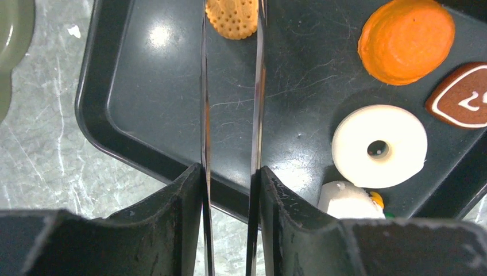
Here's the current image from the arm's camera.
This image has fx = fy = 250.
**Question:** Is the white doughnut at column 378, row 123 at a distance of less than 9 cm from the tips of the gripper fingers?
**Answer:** No.

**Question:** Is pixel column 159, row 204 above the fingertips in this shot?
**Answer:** No.

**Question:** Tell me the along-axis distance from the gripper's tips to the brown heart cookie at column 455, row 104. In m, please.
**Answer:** 0.060 m.

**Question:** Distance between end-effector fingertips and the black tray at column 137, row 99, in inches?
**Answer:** 5.7 in.

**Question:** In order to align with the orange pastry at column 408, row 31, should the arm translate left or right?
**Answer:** Right.

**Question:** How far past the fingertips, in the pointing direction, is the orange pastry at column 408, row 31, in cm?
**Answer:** 8.2 cm.

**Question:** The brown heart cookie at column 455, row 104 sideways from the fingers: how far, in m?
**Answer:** Right 0.168 m.

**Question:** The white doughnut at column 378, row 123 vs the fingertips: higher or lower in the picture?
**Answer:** Higher.

